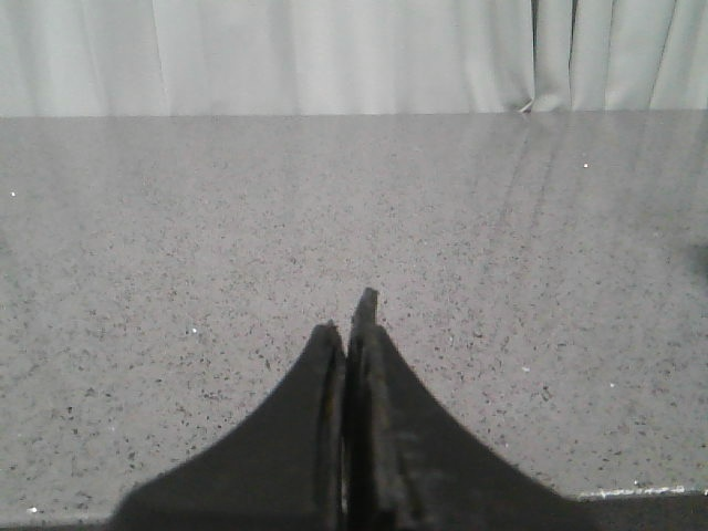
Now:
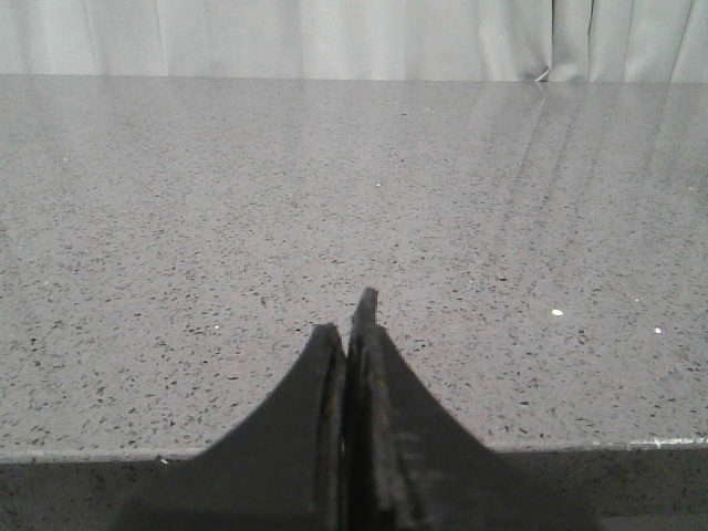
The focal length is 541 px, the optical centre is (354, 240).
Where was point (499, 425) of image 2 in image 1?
hidden
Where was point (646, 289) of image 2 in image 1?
[605, 343]
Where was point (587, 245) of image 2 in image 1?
[557, 297]
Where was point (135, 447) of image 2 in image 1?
hidden
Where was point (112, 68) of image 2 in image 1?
[117, 108]
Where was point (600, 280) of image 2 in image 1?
[565, 334]
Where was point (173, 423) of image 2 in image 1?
hidden
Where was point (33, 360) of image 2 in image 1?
[73, 429]
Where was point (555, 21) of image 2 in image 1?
[537, 55]
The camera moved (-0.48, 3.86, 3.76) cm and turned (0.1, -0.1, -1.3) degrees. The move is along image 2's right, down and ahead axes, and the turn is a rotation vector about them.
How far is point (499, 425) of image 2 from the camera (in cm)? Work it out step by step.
Same point in image 1: hidden, so can't triangulate
Depth by eye: about 19.8 cm
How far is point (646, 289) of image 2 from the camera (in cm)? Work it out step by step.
Same point in image 1: (605, 343)
Lens distortion: small
With the camera's turn undone = (605, 343) rotated by (-0.1, 0.1, 1.3) degrees = (604, 350)
Disparity in y = 350 - 289 = 61 px
Pixels from centre = 350 - 240 = 110 px
Depth = (focal length * move down - pixels from centre * move ahead) / disparity = (541 * 3.86 - 110 * 3.76) / 61 = (2088.26 - 413.6) / 61 = 1674.66 / 61 = 27.5 cm
